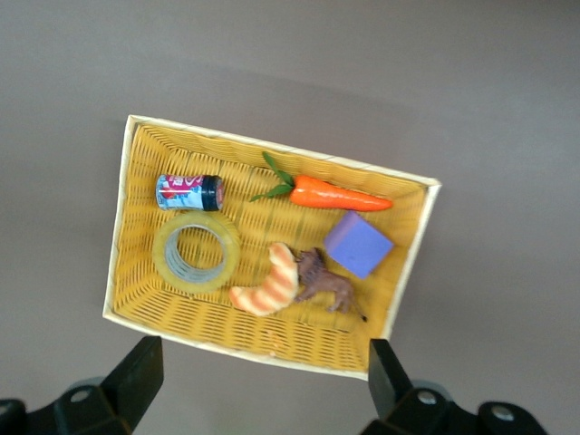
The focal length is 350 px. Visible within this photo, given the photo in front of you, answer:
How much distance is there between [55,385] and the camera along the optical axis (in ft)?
1.866

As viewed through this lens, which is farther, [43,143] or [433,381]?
[433,381]

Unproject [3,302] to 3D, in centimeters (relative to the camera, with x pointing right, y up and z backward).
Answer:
(-44.9, -12.9, -54.0)

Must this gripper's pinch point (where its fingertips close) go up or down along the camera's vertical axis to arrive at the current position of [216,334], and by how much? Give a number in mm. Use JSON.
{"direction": "down", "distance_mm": 105}

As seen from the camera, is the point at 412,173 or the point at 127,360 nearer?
the point at 127,360

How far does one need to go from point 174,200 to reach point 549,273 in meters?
0.554

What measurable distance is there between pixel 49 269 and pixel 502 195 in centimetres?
68.1

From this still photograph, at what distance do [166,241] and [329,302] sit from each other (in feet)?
0.820

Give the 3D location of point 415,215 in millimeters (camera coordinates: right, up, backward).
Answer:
(159, 5, -453)

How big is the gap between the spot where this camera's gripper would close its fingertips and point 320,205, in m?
0.326

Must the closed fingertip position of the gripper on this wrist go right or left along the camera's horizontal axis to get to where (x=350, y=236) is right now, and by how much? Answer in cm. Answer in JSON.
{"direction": "right", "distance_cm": 8.5}

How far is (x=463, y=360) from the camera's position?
1.810 feet

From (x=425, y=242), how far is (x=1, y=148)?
24.51 inches

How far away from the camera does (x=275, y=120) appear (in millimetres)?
481

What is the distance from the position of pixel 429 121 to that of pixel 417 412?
45.3cm

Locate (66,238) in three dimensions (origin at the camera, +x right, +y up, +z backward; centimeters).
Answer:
(-33.7, -3.0, -51.9)

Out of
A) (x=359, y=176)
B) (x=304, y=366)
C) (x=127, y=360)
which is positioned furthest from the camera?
(x=304, y=366)

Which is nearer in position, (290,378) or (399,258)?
(399,258)

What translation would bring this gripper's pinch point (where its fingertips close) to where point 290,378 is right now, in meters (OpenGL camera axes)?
(0.008, -0.197, -0.399)

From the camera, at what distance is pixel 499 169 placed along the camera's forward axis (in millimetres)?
493

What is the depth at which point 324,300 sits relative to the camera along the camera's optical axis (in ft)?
1.725

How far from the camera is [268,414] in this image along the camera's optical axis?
57.7 cm

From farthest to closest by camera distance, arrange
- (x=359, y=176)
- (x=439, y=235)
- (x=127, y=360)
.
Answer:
(x=439, y=235)
(x=359, y=176)
(x=127, y=360)

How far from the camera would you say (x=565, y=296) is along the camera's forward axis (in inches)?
20.81

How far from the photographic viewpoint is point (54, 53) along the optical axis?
0.466 metres

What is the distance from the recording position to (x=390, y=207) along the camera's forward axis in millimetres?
488

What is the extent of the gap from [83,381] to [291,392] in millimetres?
339
